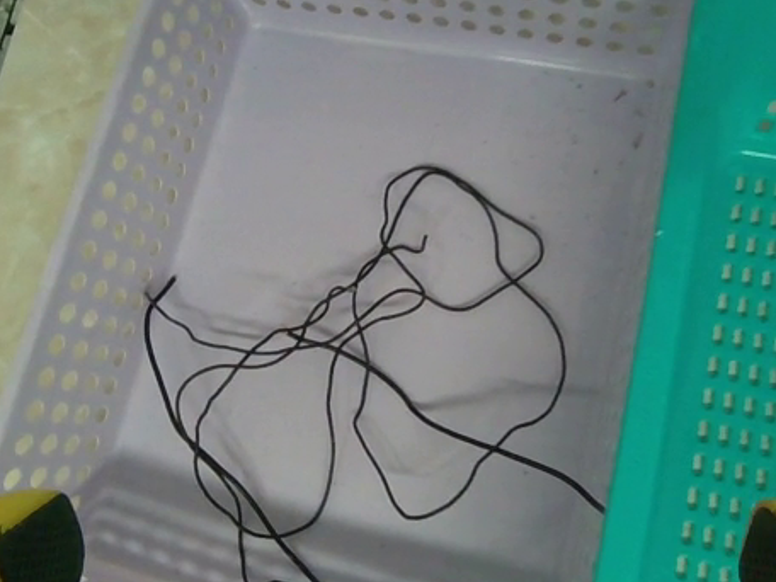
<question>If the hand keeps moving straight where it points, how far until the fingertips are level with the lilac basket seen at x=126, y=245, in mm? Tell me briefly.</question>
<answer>About 230 mm, forward only.</answer>
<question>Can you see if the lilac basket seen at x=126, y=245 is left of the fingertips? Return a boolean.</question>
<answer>true</answer>
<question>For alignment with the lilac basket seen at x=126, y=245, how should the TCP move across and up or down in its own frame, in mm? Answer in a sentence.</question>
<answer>Shift 138 mm left and 54 mm down.</answer>
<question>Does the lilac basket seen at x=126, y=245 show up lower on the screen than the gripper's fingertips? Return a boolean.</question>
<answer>False.</answer>
